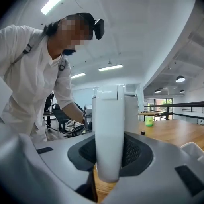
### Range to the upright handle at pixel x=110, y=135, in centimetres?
7.0

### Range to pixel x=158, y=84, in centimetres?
403.8

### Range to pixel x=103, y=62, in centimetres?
353.1

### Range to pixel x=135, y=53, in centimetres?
243.0

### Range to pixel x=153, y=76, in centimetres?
188.1

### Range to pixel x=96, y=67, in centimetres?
397.8

